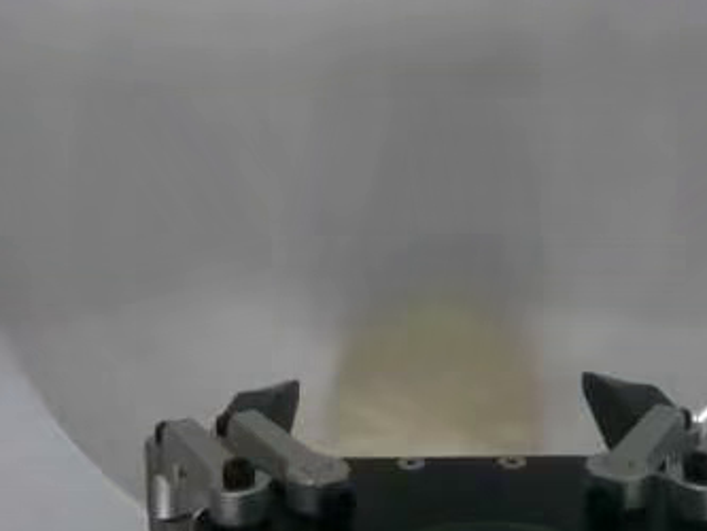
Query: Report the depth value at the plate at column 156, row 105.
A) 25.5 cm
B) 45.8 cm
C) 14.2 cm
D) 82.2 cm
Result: A) 25.5 cm
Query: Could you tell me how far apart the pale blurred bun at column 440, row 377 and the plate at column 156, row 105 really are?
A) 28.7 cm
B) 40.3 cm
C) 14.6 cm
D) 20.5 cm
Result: C) 14.6 cm
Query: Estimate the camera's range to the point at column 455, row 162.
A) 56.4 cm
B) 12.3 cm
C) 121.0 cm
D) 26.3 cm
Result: D) 26.3 cm
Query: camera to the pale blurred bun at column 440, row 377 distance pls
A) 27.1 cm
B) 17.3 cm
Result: A) 27.1 cm
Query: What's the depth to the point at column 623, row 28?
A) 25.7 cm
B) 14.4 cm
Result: A) 25.7 cm
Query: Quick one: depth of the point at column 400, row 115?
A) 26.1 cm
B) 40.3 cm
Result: A) 26.1 cm
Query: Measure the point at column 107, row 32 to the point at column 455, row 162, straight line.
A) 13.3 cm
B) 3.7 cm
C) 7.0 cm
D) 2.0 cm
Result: A) 13.3 cm
